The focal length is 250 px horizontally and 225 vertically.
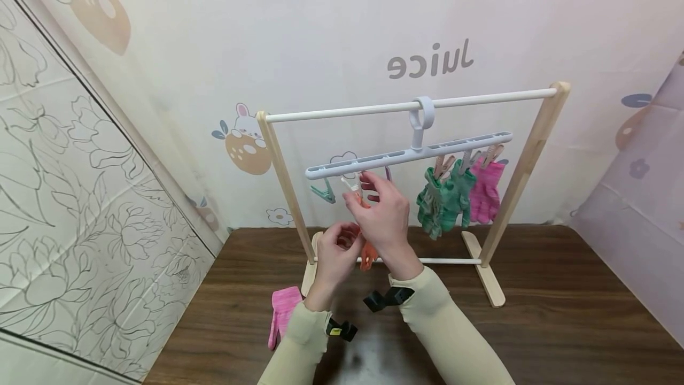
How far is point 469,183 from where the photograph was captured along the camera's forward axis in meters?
0.475

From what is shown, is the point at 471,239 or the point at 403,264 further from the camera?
the point at 471,239

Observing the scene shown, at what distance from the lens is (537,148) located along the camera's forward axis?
380mm

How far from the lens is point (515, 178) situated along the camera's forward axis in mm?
435

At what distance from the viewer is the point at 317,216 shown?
0.772m

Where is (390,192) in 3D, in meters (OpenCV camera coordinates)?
(0.083, -0.001, 0.360)

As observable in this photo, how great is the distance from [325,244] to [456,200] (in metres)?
0.300

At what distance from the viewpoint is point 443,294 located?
0.338m

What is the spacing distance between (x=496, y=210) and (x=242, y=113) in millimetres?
584

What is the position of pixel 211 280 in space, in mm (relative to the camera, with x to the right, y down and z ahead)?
(-336, 267, 688)

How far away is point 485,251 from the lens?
575mm

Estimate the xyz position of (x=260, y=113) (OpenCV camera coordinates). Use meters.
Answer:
(-0.116, -0.141, 0.396)

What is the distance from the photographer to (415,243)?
67.3cm

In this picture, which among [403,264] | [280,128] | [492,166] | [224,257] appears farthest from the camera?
[224,257]

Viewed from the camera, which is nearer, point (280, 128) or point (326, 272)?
point (326, 272)

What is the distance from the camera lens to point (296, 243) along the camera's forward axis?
77.0cm

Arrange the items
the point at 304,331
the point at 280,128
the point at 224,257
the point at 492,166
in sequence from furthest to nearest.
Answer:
the point at 224,257
the point at 280,128
the point at 492,166
the point at 304,331

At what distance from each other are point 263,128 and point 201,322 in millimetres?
531

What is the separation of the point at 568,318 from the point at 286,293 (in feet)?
1.922

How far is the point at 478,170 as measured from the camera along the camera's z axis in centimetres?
50.6

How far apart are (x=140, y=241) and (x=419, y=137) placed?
572 millimetres

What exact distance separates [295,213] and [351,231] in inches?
5.71

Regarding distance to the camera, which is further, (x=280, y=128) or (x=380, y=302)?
(x=280, y=128)
